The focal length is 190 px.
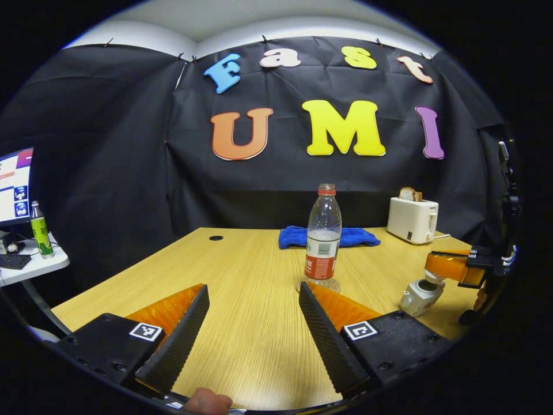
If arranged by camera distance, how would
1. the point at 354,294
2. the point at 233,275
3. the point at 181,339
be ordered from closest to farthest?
the point at 181,339
the point at 354,294
the point at 233,275

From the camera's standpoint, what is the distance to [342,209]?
2.281 ft

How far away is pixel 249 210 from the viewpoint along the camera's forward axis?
2.452ft

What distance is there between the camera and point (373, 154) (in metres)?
0.661

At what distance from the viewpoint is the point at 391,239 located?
537 mm

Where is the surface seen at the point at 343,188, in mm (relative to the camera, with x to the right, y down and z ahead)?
(262, -83, 680)

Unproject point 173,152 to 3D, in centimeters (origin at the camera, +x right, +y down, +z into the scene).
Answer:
(-48.5, -30.6, 74.8)

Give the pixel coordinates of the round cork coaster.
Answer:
(334,287)

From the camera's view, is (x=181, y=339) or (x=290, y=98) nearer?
(x=181, y=339)

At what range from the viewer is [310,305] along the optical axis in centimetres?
11.1

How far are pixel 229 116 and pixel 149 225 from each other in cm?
66.4

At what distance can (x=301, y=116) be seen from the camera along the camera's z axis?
669 millimetres

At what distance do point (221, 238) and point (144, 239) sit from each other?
0.404 meters

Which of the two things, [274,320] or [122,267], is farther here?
[122,267]

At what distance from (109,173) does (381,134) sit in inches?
45.56

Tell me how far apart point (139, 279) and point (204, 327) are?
22.1 cm

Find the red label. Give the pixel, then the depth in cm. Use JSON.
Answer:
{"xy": [319, 267], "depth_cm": 28.8}

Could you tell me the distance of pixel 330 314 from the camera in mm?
94

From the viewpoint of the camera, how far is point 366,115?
24.95 inches

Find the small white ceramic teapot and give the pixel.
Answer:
[420,292]
